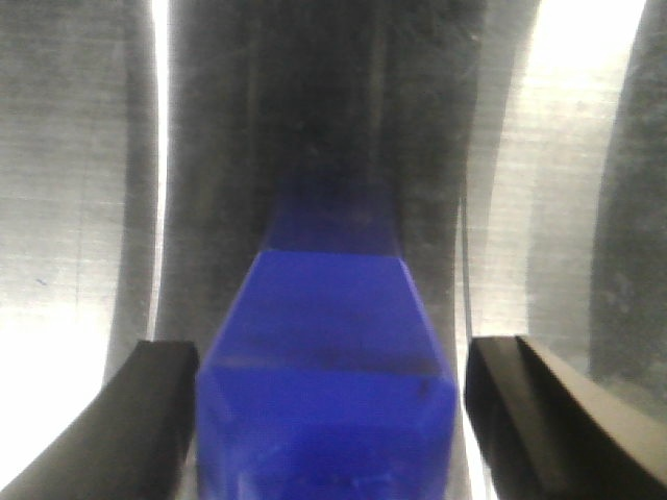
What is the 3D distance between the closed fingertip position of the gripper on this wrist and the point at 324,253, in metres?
0.04

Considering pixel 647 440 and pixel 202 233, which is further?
pixel 202 233

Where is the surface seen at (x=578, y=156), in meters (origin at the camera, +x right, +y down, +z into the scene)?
(0.068, -0.021, 0.143)

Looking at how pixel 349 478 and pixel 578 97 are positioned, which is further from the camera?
pixel 578 97

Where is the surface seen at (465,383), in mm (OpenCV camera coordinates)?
(31, 36, 123)

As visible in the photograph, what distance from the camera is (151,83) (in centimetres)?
13.7

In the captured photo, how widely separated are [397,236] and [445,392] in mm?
67

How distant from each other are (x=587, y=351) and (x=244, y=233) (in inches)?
4.27

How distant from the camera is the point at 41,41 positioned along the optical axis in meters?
0.13

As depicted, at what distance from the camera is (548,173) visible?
14.4 cm

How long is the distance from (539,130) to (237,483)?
11.5cm

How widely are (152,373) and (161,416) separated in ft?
0.04

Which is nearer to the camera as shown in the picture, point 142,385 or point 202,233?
point 142,385

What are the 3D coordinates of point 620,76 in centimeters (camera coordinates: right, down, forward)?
(7.6, -4.2, 13.8)

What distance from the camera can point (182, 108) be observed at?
0.455ft

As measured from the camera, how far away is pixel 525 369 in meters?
0.11

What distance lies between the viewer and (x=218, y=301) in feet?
0.50

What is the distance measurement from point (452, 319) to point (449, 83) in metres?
0.07

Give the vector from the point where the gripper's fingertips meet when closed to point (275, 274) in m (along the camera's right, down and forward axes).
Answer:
(-0.015, -0.019, 0.011)

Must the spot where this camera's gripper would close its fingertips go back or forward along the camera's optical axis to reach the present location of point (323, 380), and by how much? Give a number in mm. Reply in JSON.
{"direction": "back", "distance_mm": 35}

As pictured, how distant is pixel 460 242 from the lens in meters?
0.15

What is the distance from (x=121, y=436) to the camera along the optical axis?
0.256 feet

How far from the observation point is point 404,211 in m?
0.15

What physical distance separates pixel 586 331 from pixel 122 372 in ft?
0.42

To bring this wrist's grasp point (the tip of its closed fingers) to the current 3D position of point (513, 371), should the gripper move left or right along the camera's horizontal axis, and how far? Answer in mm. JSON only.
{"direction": "right", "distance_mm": 37}
